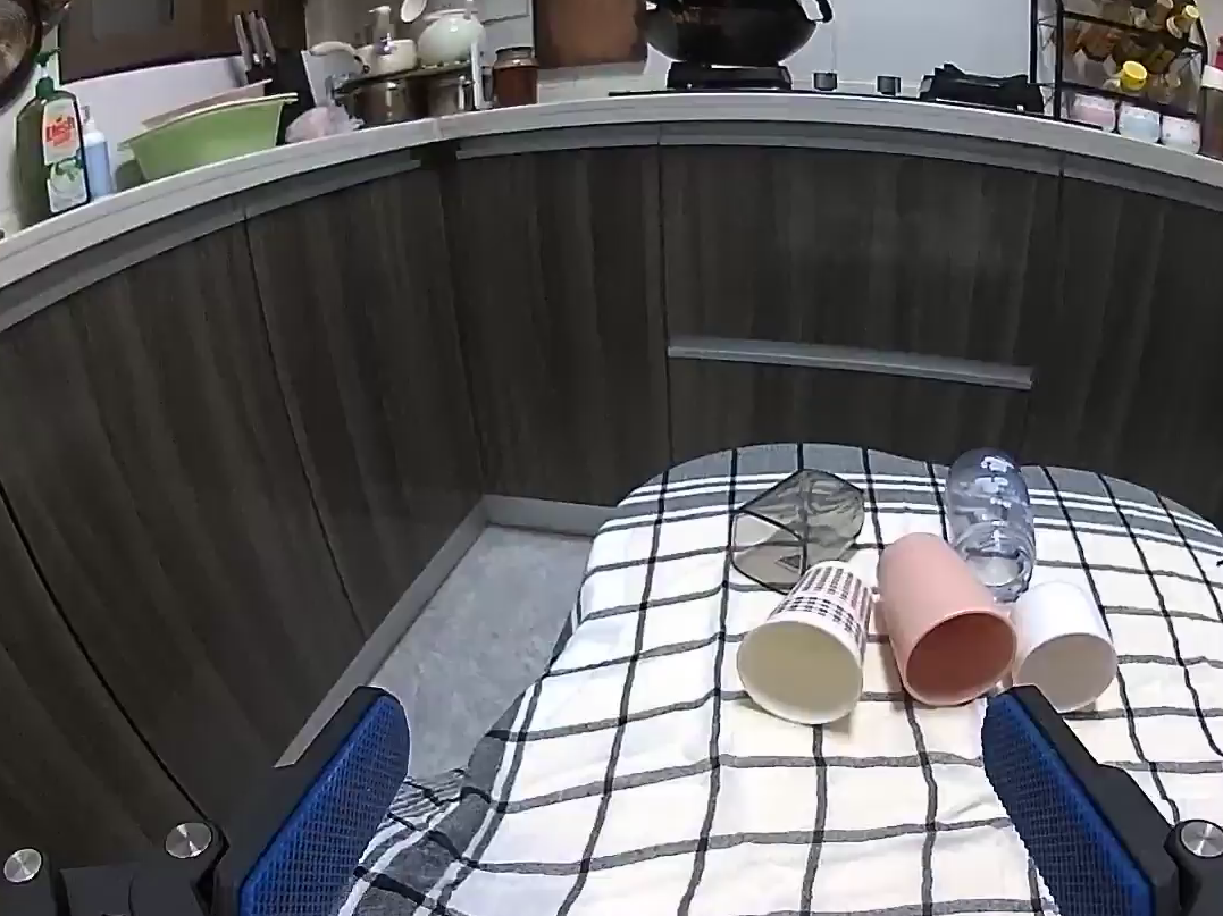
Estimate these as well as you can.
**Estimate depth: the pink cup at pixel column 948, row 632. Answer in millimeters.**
Its depth is about 414mm.

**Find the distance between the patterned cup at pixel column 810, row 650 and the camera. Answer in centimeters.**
37.7cm from the camera.

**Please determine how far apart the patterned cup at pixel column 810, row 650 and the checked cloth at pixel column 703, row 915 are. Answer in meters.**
Approximately 0.156m.

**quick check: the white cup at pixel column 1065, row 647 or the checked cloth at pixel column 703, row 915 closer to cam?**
The checked cloth is nearer the lens.

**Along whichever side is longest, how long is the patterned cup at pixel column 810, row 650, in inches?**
That's around 3.8in.

